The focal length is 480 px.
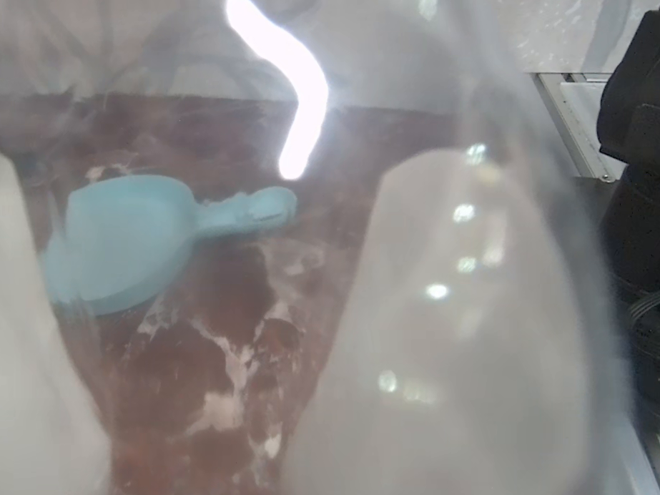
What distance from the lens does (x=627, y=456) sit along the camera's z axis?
0.920 feet

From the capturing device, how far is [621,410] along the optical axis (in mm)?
296

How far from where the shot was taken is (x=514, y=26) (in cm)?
58.3

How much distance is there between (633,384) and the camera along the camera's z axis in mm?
297

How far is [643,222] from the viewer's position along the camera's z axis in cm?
31.4

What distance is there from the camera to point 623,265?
33.3 centimetres

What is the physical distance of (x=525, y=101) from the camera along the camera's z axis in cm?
56.0

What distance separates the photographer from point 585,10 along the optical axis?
1.896ft

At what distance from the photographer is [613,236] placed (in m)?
0.332
